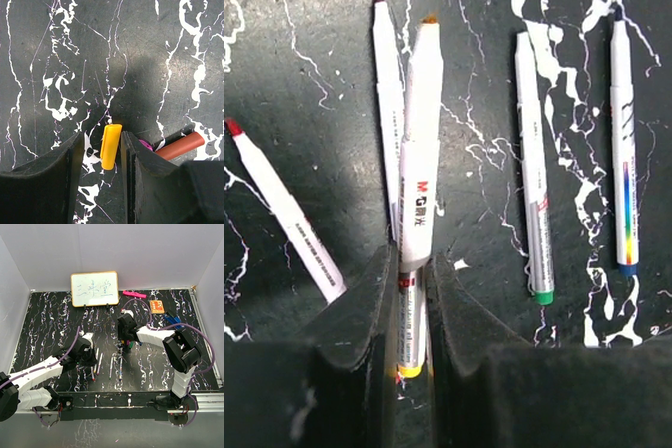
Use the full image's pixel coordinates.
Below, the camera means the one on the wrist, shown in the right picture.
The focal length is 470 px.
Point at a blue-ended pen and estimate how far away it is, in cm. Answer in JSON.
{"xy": [623, 148], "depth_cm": 22.5}
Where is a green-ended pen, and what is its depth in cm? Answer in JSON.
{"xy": [533, 178], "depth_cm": 21.2}
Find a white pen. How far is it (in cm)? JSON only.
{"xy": [422, 136], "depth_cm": 11.4}
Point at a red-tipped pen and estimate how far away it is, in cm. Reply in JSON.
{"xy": [284, 208], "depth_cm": 17.9}
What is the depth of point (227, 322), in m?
0.19
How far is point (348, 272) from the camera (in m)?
0.20
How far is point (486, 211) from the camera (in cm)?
21.7
